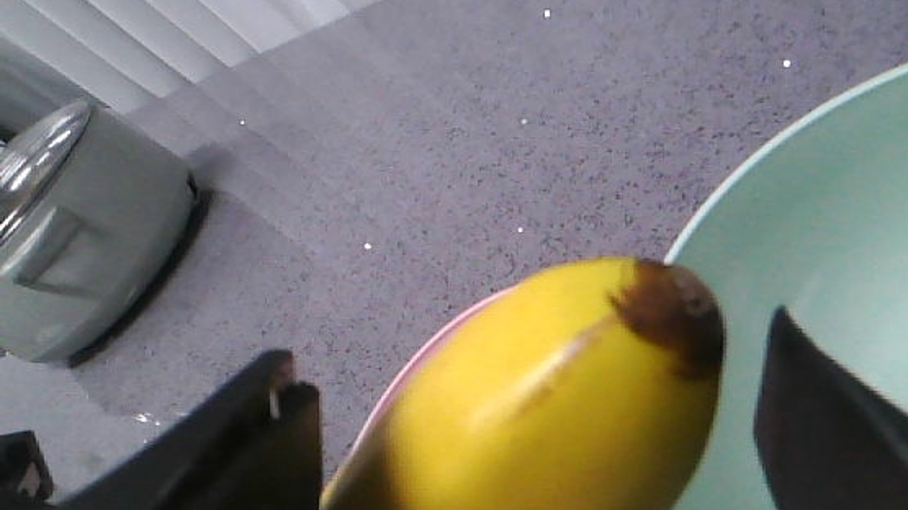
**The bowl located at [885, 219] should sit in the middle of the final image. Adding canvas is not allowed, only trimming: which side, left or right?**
Left.

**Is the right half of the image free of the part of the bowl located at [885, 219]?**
No.

